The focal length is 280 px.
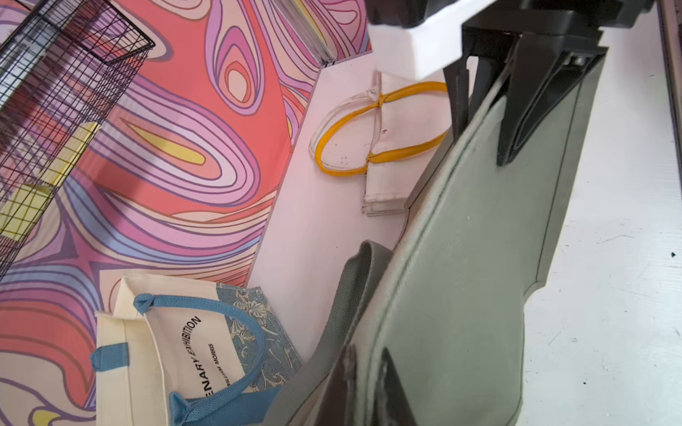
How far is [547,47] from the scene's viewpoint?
0.129m

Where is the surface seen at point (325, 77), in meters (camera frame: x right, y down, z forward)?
(-0.044, -0.377, 0.818)

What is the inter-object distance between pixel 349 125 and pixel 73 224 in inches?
20.91

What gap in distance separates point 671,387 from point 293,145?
79.5 centimetres

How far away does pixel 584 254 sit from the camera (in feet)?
1.064

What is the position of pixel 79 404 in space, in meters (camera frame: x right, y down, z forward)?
(-0.418, 0.287, 0.486)

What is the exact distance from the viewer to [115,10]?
0.479 m

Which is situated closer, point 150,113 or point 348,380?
point 348,380

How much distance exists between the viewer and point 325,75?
2.700 ft

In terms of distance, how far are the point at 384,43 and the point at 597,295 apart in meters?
0.377

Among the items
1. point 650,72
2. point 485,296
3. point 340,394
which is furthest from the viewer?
point 650,72

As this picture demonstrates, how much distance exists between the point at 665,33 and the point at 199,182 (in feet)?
2.724

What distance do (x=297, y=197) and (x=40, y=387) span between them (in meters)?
0.497

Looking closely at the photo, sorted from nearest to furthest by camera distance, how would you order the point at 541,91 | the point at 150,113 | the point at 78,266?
the point at 541,91 → the point at 78,266 → the point at 150,113

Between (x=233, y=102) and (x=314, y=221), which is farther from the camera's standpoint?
(x=233, y=102)

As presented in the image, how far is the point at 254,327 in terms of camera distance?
1.510 feet

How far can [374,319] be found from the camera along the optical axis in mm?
98

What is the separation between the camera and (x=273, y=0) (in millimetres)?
735

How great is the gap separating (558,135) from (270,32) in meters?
0.753

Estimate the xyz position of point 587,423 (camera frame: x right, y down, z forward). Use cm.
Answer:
(26.1, 20.9, 27.7)

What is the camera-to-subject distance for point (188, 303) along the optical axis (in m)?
0.440

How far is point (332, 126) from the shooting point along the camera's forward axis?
684 millimetres

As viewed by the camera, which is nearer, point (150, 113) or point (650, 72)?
point (650, 72)
